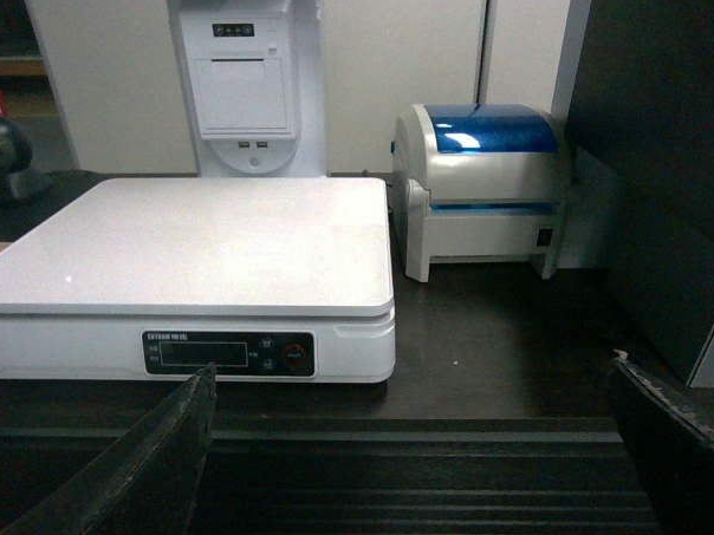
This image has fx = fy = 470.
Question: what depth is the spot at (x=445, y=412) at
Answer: 37.5 centimeters

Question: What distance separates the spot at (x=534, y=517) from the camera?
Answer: 45.0 centimeters

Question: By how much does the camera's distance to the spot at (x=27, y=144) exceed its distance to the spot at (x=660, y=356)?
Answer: 34.5 centimeters

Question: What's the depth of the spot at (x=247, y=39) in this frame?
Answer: 55.6 centimeters

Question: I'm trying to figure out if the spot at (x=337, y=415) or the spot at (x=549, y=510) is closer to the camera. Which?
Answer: the spot at (x=337, y=415)

